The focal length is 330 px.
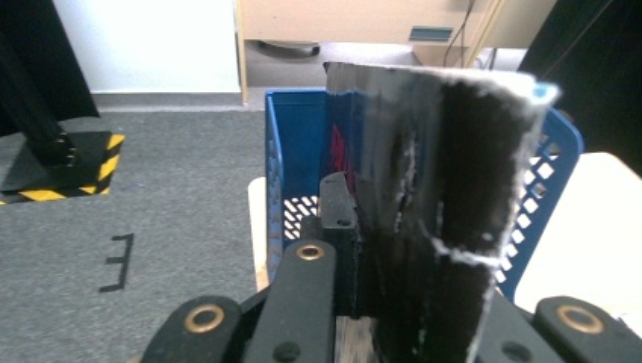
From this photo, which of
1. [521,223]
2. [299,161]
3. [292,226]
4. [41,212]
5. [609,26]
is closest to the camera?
[299,161]

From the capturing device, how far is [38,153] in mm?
1175

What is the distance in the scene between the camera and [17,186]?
1.147 m

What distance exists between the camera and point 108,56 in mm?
1346

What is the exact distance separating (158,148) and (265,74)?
0.756 metres

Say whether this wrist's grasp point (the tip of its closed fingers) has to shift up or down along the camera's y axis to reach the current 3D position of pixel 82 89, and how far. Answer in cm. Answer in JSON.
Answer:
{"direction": "up", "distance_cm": 33.2}

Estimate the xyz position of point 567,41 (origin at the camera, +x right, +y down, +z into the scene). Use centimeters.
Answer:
(104.4, -59.1, 137.6)

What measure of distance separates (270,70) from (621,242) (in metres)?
1.704

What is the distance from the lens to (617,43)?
53.42 inches

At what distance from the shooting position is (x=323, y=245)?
75 mm

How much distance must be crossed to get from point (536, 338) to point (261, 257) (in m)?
0.427

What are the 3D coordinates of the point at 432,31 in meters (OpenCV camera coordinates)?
(0.535, -0.719, 1.561)

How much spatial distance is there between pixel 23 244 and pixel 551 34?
7.055 feet

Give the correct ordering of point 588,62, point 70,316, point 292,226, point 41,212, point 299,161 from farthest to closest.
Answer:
point 588,62 → point 41,212 → point 70,316 → point 292,226 → point 299,161

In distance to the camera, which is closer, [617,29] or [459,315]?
[459,315]

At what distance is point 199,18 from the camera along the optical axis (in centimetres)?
130.0

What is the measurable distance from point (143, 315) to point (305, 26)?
125.8cm

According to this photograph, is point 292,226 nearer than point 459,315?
No

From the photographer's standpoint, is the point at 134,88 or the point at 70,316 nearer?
the point at 70,316

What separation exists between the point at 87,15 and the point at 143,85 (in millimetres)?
322

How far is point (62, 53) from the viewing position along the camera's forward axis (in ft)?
3.445

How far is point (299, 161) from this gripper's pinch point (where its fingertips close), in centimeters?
20.5

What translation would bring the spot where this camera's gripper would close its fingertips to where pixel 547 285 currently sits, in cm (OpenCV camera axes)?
(32.9, 14.9, 37.3)

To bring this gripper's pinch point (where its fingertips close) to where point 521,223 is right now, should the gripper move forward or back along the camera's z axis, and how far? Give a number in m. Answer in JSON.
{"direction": "forward", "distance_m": 0.224}

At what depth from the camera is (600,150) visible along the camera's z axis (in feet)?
5.041

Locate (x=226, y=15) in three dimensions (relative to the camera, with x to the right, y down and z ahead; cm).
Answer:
(-38.0, -66.7, 131.4)

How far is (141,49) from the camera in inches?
52.99
